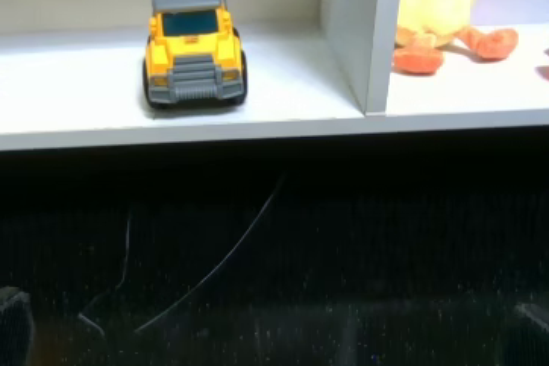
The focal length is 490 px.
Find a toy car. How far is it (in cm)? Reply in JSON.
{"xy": [196, 69], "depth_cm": 27.5}
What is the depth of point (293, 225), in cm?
35.8
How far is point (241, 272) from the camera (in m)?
0.320
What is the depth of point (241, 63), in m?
0.285
